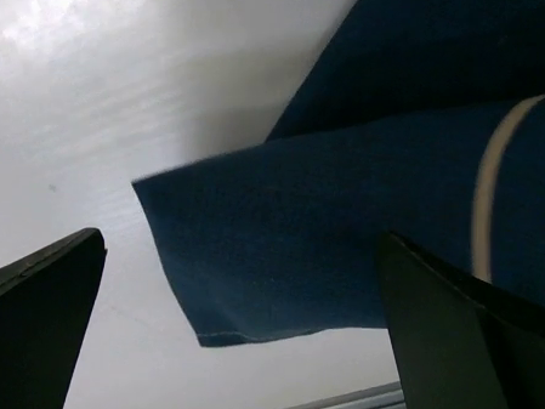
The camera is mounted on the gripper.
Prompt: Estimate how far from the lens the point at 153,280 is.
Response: Approximately 257 millimeters.

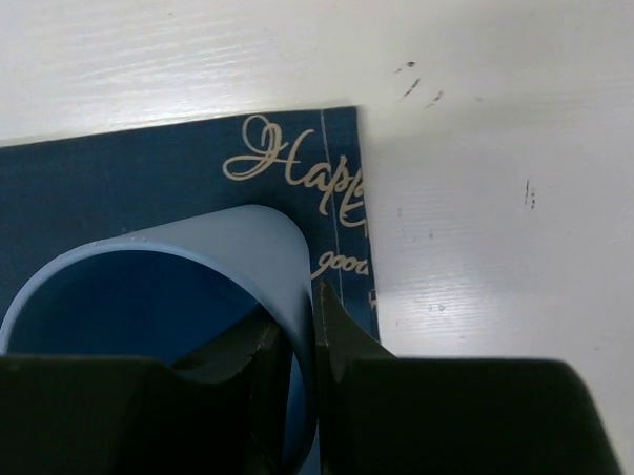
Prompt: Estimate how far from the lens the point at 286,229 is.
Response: Approximately 206 millimeters.

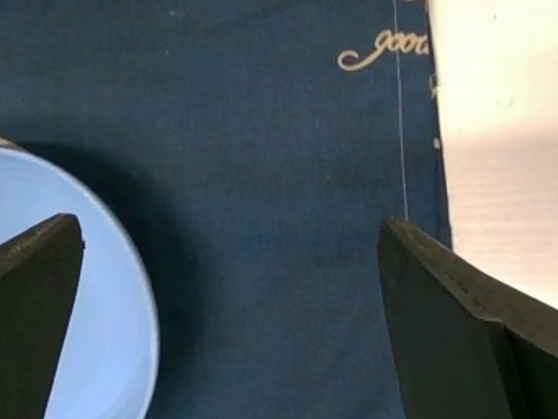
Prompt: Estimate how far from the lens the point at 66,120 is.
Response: Approximately 373 millimeters.

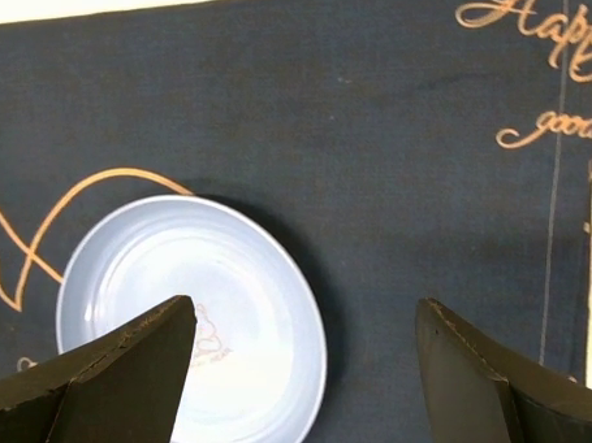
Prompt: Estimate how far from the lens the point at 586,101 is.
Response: Approximately 267 millimeters.

